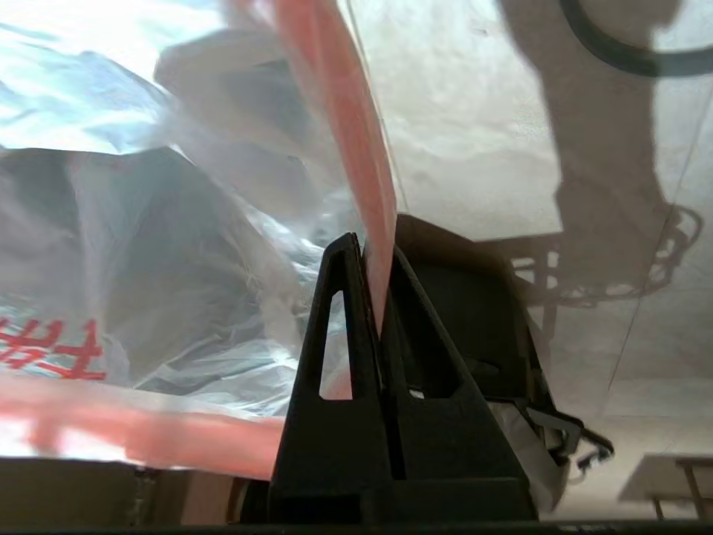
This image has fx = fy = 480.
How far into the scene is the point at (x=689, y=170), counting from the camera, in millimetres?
540 mm.
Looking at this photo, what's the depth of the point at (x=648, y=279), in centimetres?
69.9 cm.
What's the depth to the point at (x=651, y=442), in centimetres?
122.4 cm.
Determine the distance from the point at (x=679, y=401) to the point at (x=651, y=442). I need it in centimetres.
27.2 cm.
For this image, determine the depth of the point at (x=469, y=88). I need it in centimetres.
48.1 cm.
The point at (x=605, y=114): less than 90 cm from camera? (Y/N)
Y.
